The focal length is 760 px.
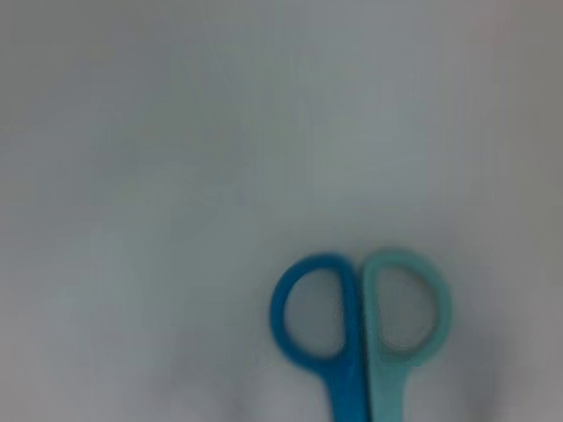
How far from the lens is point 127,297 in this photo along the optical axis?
0.234m

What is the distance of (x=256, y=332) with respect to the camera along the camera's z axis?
23.2 centimetres

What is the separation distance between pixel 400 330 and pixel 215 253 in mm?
60

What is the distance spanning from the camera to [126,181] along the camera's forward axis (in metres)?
0.237

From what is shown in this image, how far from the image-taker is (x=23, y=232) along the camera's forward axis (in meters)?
0.236

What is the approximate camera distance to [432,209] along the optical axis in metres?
0.233

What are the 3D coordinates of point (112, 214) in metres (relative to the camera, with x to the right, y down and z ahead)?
(-0.053, 0.001, 0.236)

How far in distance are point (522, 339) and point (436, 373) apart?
0.027 meters

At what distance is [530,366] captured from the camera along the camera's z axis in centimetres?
23.0

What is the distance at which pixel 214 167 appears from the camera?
23.6 centimetres

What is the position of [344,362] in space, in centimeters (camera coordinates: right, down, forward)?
(1.9, 4.4, 22.5)

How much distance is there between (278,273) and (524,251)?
0.243ft

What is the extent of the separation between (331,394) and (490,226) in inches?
2.73

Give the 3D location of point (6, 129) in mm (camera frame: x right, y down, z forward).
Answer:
(-87, -26, 239)

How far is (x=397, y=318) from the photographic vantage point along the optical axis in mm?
230

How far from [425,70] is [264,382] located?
4.22 inches

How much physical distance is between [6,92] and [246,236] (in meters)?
0.089

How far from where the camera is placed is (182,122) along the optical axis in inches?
9.35
